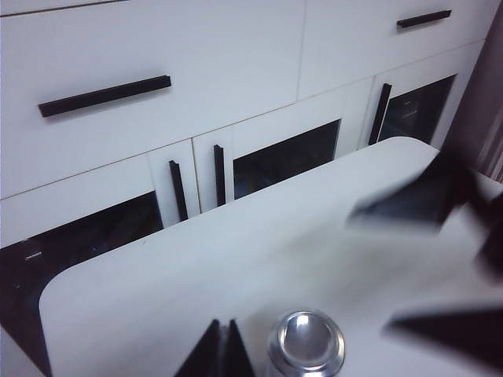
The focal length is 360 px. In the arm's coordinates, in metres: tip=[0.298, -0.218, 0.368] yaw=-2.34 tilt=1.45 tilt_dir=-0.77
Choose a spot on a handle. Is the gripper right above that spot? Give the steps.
Handle: at (58, 106)
Where the gripper would land: below the image
Gap right in the image ~ -0.204 m
Gap up in the image ~ 0.298 m
Image right, in the arm's axes = (cos(yaw), sin(yaw)) = (cos(-2.34), sin(-2.34)) = (-0.696, -0.718)
Image up, in the arm's axes = (-sin(yaw), cos(yaw)) = (0.718, -0.696)
Move = gap right * image right + gap up * image up = -0.204 * (-0.696, -0.718) + 0.298 * (0.718, -0.696) = (0.356, -0.061) m
Target = tip + move = (0.298, -0.218) + (0.356, -0.061) = (0.654, -0.279) m
Length of the move = sqrt(0.356**2 + (-0.061)**2) = 0.361 m
Lined up (within 0.02 m)? 0.361 >= 0.02, so no
